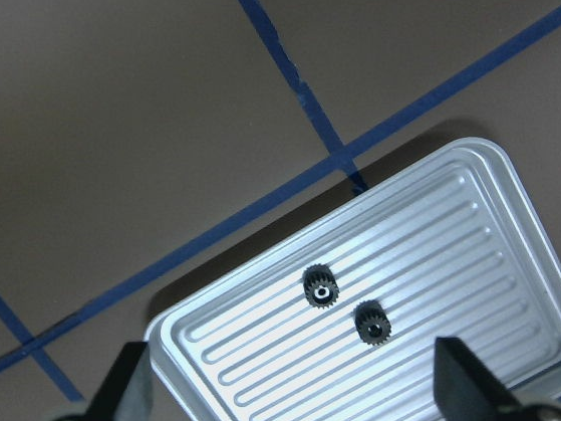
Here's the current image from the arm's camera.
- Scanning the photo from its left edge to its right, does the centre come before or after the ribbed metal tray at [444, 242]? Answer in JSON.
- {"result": "before"}
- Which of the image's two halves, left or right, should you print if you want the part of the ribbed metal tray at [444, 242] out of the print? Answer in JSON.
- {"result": "left"}
